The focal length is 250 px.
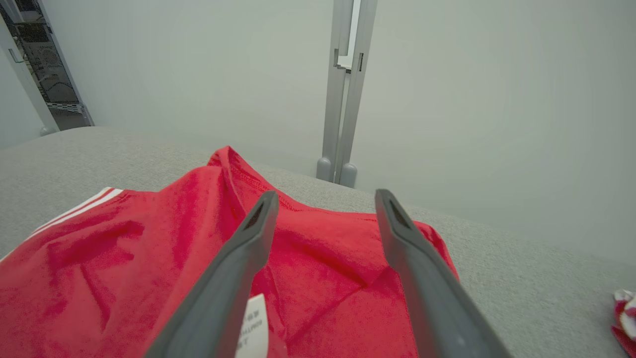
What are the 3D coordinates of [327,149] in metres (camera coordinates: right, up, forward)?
(0.025, 0.075, 0.658)

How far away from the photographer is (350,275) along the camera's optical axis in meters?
0.194

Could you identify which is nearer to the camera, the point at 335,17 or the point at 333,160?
the point at 335,17

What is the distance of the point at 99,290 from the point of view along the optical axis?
172mm

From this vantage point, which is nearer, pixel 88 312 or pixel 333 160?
pixel 88 312

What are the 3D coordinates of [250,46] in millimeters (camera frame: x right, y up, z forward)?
(-160, 311, 578)

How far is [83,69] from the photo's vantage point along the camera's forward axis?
32.09 inches

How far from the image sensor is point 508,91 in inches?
17.81

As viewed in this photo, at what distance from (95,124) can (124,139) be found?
777 mm

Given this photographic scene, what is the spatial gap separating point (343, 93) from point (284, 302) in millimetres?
493

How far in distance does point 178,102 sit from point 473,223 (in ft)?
2.692

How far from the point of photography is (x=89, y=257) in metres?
0.198

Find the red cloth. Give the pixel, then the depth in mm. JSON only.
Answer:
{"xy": [323, 259], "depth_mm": 191}

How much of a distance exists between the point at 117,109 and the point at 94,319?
0.985 m

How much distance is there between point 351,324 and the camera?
180mm

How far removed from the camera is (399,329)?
180 mm

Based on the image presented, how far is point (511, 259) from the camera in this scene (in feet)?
0.873

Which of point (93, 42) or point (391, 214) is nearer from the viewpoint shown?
point (391, 214)
